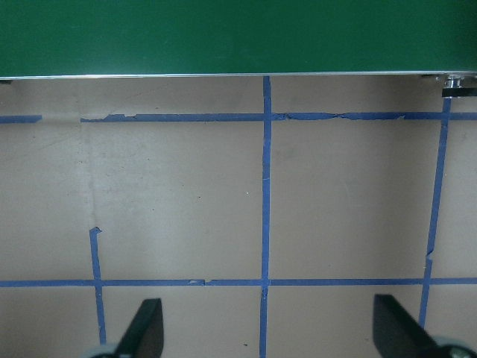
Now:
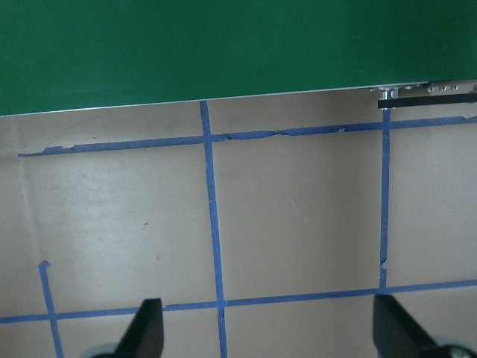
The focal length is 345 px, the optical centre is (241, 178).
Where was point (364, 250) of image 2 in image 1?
[412, 240]
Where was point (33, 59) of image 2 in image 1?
[115, 22]
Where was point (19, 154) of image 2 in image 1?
[81, 119]
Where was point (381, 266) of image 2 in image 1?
[428, 257]
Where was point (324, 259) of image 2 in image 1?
[371, 245]
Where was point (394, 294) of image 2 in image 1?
[437, 285]
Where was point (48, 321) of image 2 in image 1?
[93, 287]
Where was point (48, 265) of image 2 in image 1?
[99, 231]
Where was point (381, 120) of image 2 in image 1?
[440, 110]
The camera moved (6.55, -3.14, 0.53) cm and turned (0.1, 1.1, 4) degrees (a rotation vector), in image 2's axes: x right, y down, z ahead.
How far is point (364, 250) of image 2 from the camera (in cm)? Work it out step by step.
Match in image 1: (412, 240)
Lens distortion: small
With the camera's turn undone = (412, 240) rotated by (-0.1, -1.1, -4) degrees = (408, 228)
Shift in x = 408 - 364 = 44 px
Pixels from centre = 408 - 241 = 167 px
Depth = (focal length * move right - pixels from centre * move ahead) / shift = (345 * 6.55 - 167 * 0.53) / 44 = (2259.75 - 88.51) / 44 = 2171.24 / 44 = 49.3 cm
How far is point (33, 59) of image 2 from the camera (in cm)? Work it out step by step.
Match in image 1: (115, 22)
Lens distortion: small
With the camera's turn undone = (115, 22) rotated by (-0.1, -1.1, -4) degrees = (97, 31)
Shift in x = 97 - 33 = 64 px
Pixels from centre = 97 - 241 = -144 px
Depth = (focal length * move right - pixels from centre * move ahead) / shift = (345 * 6.55 - (-144) * 0.53) / 64 = (2259.75 - (-76.32)) / 64 = 2336.07 / 64 = 36.5 cm
